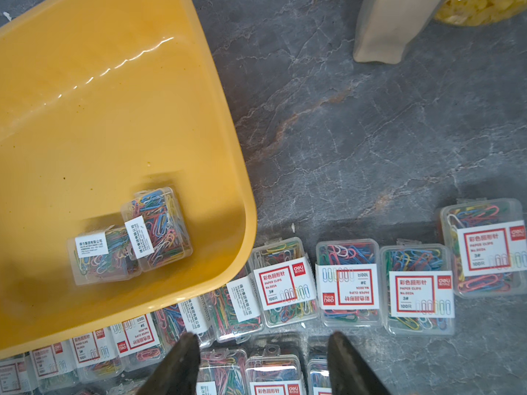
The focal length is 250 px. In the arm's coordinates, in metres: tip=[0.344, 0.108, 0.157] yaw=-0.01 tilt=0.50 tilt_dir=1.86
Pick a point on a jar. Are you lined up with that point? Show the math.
Jar: pixel (474, 6)
Where the gripper would land: (286, 268)
Gap right in the image ≈ 0.139 m
Gap up in the image ≈ 0.191 m
Image right, in the arm's axes = (cos(yaw), sin(yaw)) = (cos(-0.01), sin(-0.01)) = (1.000, -0.010)
Image up, in the arm's axes = (-sin(yaw), cos(yaw)) = (0.010, 1.000)
Move = gap right × image right + gap up × image up = 0.139 × (1.000, -0.010) + 0.191 × (0.010, 1.000) = (0.141, 0.190) m
New position = tip + move = (0.344, 0.108) + (0.141, 0.190) = (0.485, 0.298) m
Length of the move = √(0.141² + 0.190²) = 0.237 m
Lined up (within 0.02 m)? 0.237 ≥ 0.02, so no
